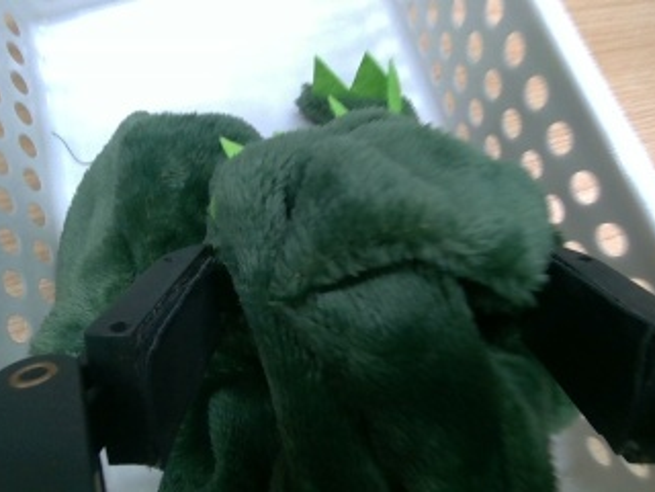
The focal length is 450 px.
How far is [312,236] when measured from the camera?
73 millimetres

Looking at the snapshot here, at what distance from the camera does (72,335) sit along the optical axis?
115 millimetres

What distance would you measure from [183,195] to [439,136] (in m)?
0.07

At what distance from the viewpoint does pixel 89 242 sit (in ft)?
0.45

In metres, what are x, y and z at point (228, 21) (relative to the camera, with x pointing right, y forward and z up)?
(-0.043, 0.193, 0.098)

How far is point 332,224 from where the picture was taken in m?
0.07

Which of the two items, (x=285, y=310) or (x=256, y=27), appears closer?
(x=285, y=310)

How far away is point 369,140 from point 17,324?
0.12 meters

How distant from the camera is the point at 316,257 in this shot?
0.07 metres

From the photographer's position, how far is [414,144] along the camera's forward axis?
7.3cm

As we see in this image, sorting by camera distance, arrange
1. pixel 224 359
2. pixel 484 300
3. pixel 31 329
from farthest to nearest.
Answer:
pixel 31 329 → pixel 224 359 → pixel 484 300

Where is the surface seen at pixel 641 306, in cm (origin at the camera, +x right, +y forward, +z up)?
(4.8, 6.7, -0.9)

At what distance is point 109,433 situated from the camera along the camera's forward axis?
6.7 centimetres

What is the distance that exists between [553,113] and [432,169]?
62 millimetres

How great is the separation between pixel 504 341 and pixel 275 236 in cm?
4.2

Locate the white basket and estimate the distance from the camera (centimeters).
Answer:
(199, 62), 18.8 centimeters

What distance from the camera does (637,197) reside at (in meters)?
0.10

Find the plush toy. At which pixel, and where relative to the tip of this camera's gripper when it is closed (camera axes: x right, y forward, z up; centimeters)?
(373, 277), offset (-0.2, -4.1, 0.2)

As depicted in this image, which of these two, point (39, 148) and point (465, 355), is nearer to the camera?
point (465, 355)
